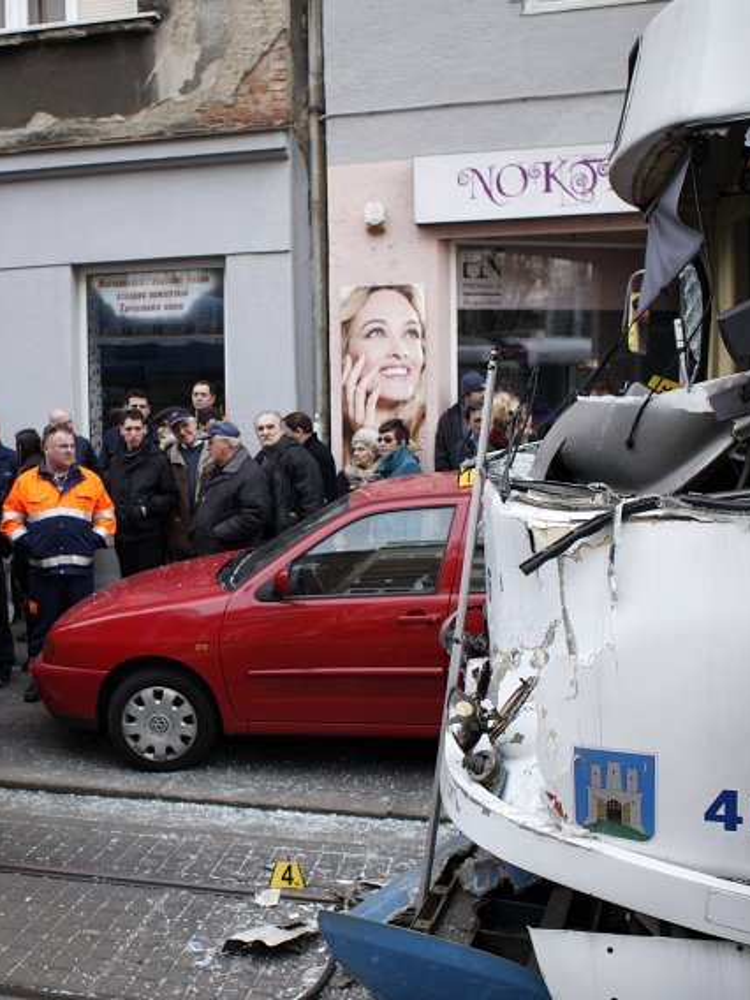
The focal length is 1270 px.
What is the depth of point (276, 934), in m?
4.816
